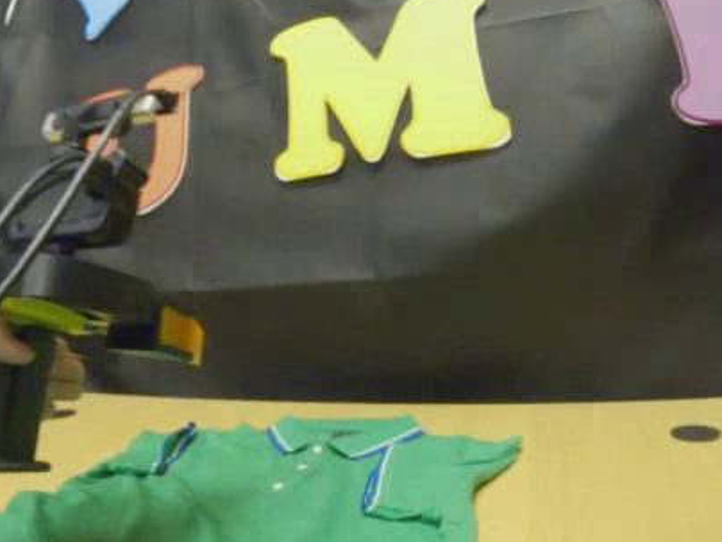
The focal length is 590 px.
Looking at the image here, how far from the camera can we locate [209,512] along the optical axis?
39.5 centimetres

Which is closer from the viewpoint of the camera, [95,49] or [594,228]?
[594,228]

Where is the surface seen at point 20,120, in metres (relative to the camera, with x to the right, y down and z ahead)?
(-0.697, -0.388, 1.014)

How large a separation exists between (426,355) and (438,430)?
0.17m

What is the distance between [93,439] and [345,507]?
15.45 inches

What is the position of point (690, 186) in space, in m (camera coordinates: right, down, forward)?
(0.393, -0.127, 0.597)

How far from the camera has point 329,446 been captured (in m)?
0.54

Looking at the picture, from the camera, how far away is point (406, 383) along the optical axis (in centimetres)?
76.1

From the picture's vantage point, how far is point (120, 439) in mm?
627

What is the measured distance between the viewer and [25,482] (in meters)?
0.47

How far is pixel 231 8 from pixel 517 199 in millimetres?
615

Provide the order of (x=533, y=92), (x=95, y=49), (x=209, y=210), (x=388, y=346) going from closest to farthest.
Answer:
(x=533, y=92), (x=388, y=346), (x=209, y=210), (x=95, y=49)

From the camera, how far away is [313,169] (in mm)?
807

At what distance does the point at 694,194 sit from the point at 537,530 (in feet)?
1.59

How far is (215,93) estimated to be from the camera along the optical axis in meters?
0.88

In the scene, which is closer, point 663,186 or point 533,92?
point 663,186

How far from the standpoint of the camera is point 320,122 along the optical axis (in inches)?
31.80

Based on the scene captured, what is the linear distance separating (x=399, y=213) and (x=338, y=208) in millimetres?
89

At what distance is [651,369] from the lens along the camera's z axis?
638 mm

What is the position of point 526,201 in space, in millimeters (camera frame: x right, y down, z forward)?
(203, -101, 682)

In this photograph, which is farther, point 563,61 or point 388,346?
point 388,346

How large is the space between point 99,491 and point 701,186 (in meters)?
0.74

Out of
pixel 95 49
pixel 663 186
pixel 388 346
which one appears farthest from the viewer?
pixel 95 49
